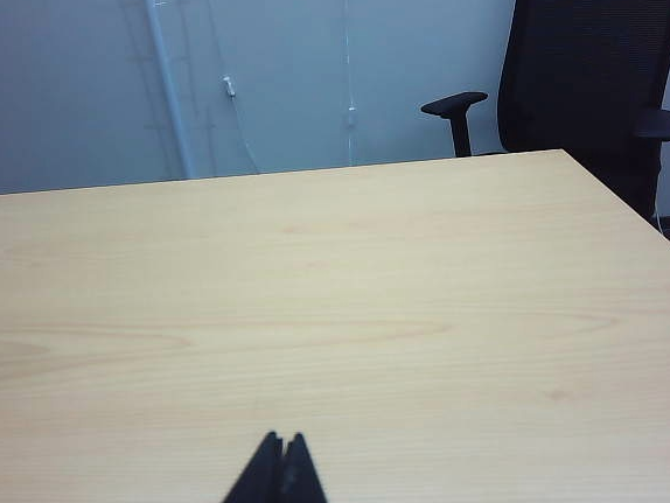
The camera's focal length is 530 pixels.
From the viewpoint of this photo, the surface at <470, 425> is 300 millimetres away.
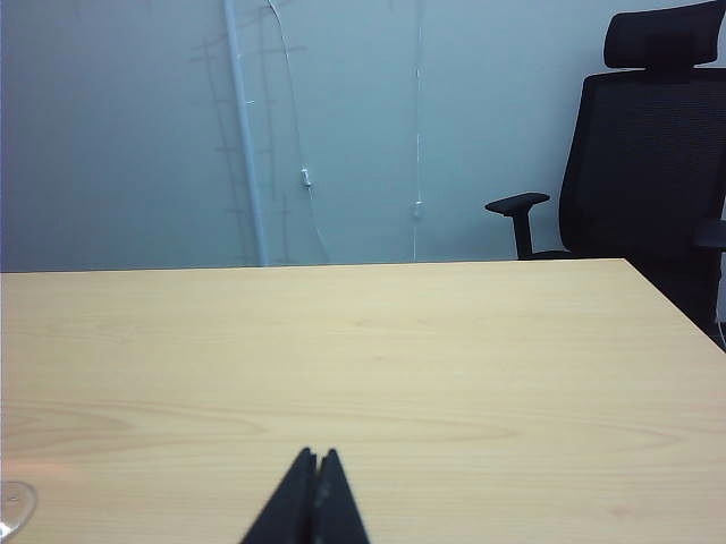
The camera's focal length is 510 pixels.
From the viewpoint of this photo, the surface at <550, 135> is 1731 millimetres away.
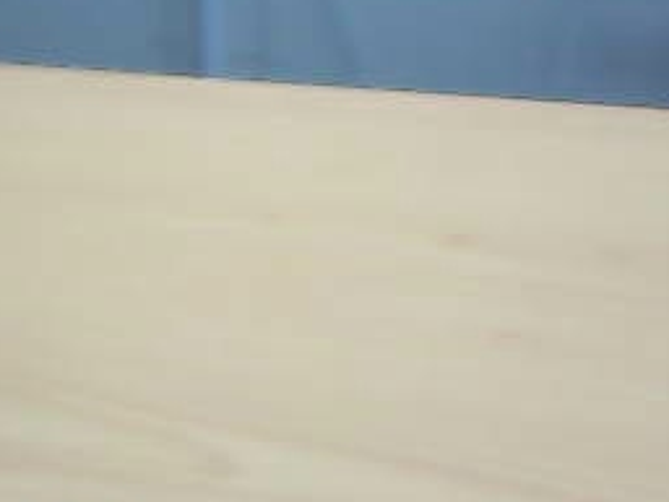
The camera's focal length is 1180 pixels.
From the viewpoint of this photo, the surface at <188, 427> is 441 millimetres away.
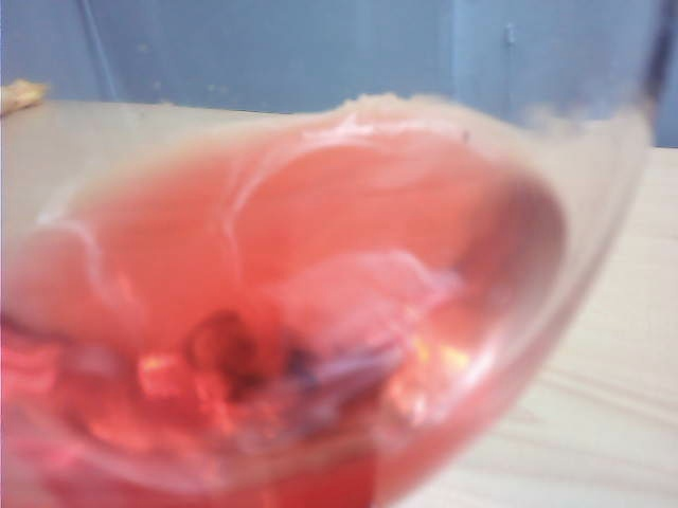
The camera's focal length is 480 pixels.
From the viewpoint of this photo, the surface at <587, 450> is 189 millimetres away.
